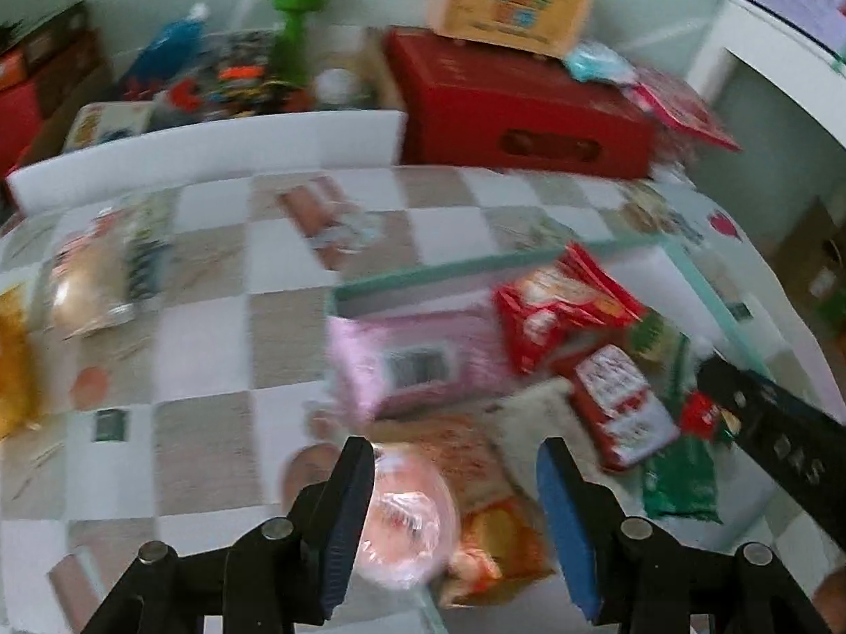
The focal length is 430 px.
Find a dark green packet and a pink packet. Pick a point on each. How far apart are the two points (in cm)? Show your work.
Dark green packet: pixel (679, 477), depth ≈ 21.1 cm
Pink packet: pixel (397, 365), depth ≈ 19.9 cm
Offset across the image ≈ 17.0 cm
Depth offset = 21.1 - 19.9 = 1.2 cm
Total distance = √(offset across the image² + depth offset²) = √(17.0² + 1.2²) = 17.0 cm
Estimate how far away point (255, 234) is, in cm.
27.8
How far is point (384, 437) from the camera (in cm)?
18.5
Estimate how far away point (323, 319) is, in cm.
25.7
